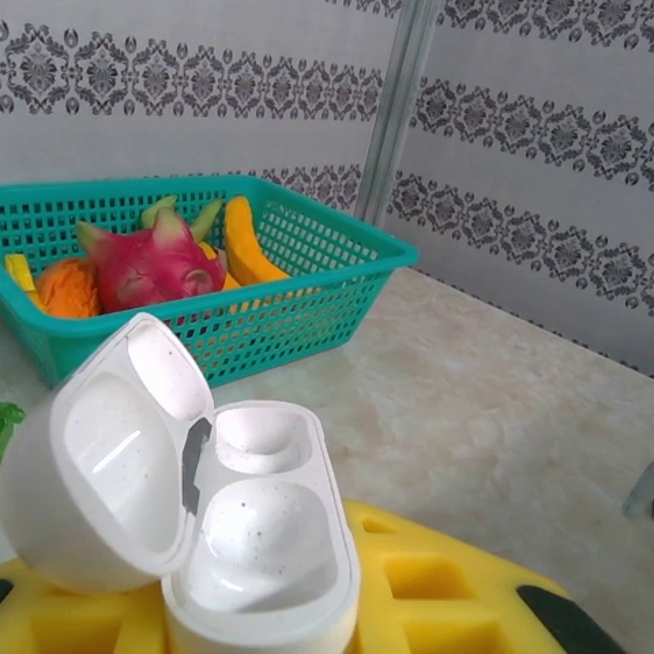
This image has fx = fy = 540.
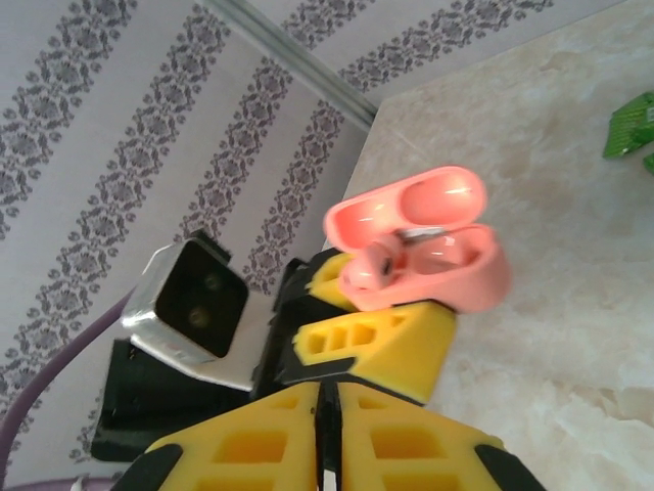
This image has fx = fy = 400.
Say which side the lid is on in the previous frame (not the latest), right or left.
Left.
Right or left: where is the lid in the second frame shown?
Right.
